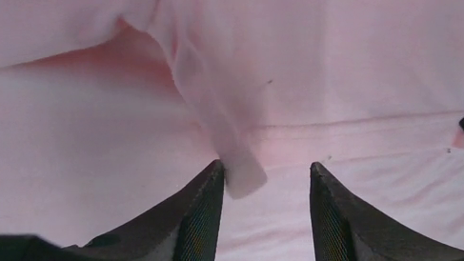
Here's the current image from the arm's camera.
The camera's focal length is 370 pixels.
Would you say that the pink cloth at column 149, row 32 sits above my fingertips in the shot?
yes
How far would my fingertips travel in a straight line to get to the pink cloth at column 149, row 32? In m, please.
0.069 metres
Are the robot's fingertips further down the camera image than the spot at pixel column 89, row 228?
no
